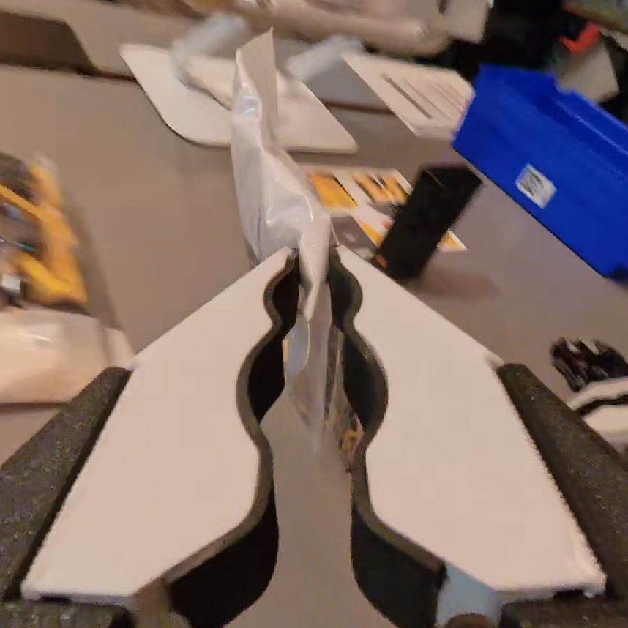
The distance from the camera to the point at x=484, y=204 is 69.8 centimetres.
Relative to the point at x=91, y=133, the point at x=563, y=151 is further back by 18.4 centimetres.
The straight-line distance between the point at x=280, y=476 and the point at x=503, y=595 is 27.5 centimetres.
